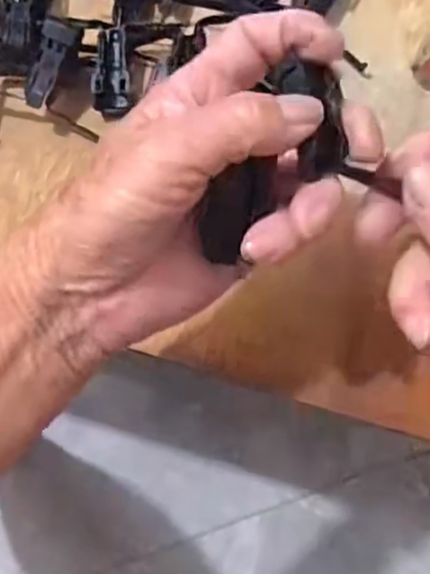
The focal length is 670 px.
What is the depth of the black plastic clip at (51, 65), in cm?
35.6
